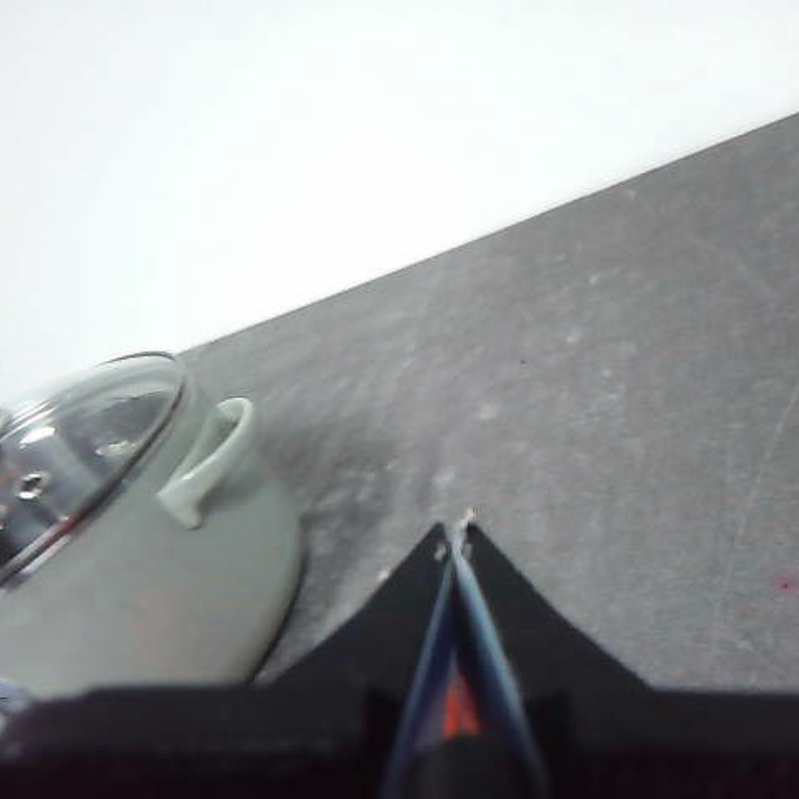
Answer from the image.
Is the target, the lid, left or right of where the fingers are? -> left
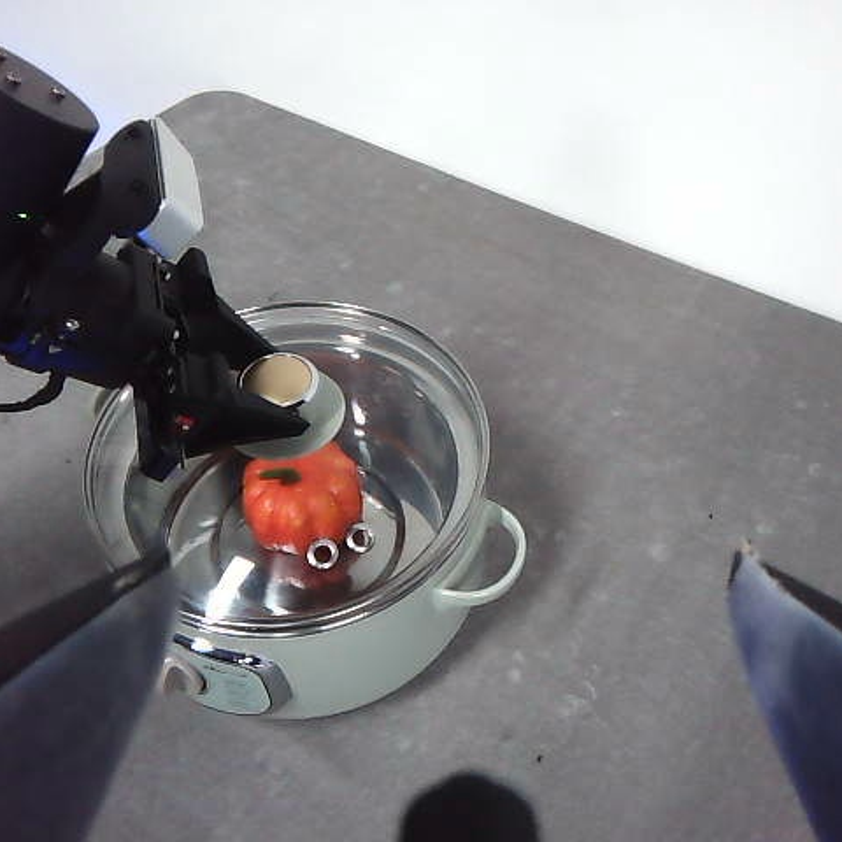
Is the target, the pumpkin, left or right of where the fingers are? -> left
